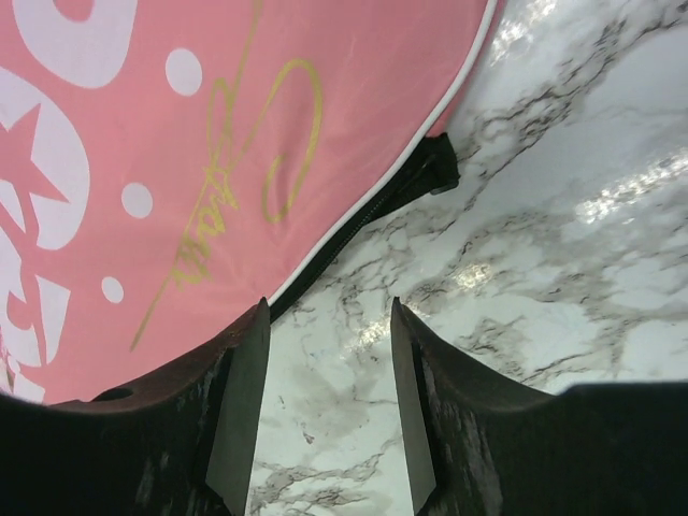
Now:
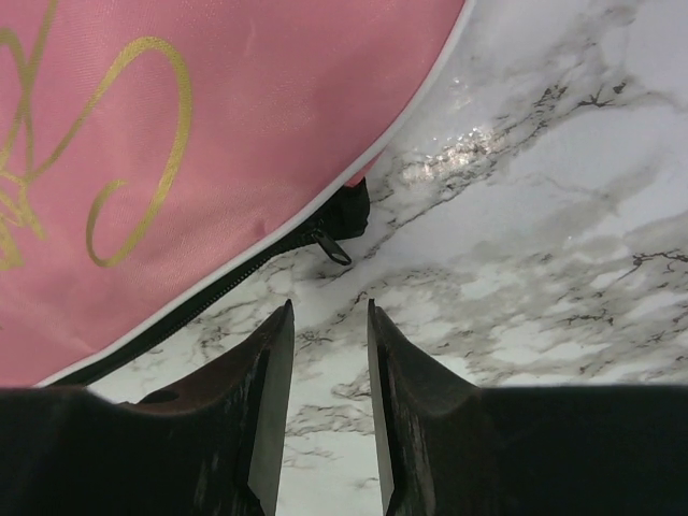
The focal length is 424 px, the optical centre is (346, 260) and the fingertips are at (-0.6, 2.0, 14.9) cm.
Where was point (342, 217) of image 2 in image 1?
[435, 171]
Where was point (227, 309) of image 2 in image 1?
[359, 268]
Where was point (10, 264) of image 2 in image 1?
[217, 232]
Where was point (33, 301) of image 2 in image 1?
[230, 258]
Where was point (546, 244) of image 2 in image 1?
[643, 173]
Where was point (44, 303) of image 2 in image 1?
[235, 259]
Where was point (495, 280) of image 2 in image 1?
[594, 217]
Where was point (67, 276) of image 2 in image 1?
[249, 237]
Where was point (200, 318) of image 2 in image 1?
[339, 277]
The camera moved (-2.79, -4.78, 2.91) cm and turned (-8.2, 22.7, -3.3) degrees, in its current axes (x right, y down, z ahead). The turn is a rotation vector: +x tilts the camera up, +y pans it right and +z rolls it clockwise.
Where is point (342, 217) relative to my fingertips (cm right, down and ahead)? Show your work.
In image 1: (435, 171)
Lens distortion: small
Corrected for the turn = (435, 171) rotated by (8.2, -22.7, 3.3) degrees = (272, 106)
Parallax in y = 106 − 217 = -111 px
Pixels from centre = 106 − 260 = -154 px
Depth = (focal length × move down − pixels from centre × move ahead) / parallax = (424 × (-4.78) − (-154) × 2.91) / (-111) = (-2026.72 − (-448.14)) / (-111) = -1578.58 / (-111) = 14.2 cm
Right of the camera = (x − centre x) × depth / focal length = (342 − 346) × 14.2 / 424 = -0.1 cm
Down from the camera = (y − centre y) × depth / focal length = (217 − 260) × 14.2 / 424 = -1.4 cm
From the fingertips = (right, down, depth) − fingertips = (-0.1, -1.4, 14.2) − (-0.6, 2.0, 14.9) = (0.5, -3.4, -0.7) cm
Would closing now pinch that exact spot? no
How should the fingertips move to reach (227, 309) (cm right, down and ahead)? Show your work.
In image 1: (359, 268)
Lens distortion: small
Corrected for the turn = (359, 268) rotated by (8.2, -22.7, 3.3) degrees = (184, 200)
Parallax in y = 200 − 309 = -109 px
Pixels from centre = 200 − 260 = -60 px
Depth = (focal length × move down − pixels from centre × move ahead) / parallax = (424 × (-4.78) − (-60) × 2.91) / (-109) = (-2026.72 − (-174.6)) / (-109) = -1852.12 / (-109) = 17.0 cm
Right of the camera = (x − centre x) × depth / focal length = (227 − 346) × 17.0 / 424 = -4.8 cm
Down from the camera = (y − centre y) × depth / focal length = (309 − 260) × 17.0 / 424 = 2.0 cm
From the fingertips = (right, down, depth) − fingertips = (-4.8, 2.0, 17.0) − (-0.6, 2.0, 14.9) = (-4.2, 0.0, 2.1) cm
Would closing now pinch that exact spot? maybe
